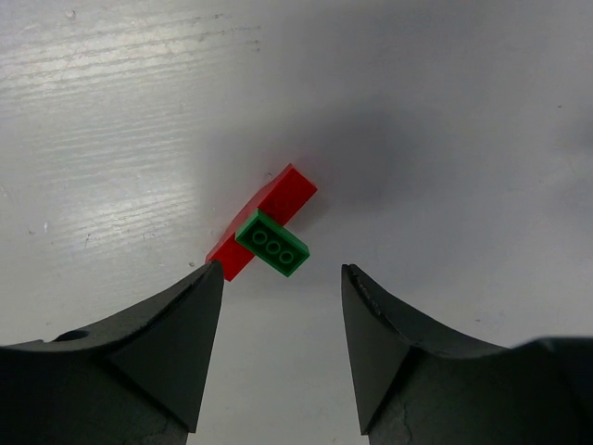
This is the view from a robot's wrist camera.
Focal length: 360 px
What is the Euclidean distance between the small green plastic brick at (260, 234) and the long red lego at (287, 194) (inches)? 0.9 inches
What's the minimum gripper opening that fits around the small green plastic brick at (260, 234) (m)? 0.017 metres
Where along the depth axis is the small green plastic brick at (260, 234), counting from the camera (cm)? 16.6 centimetres
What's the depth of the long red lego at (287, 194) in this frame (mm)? 166 millimetres
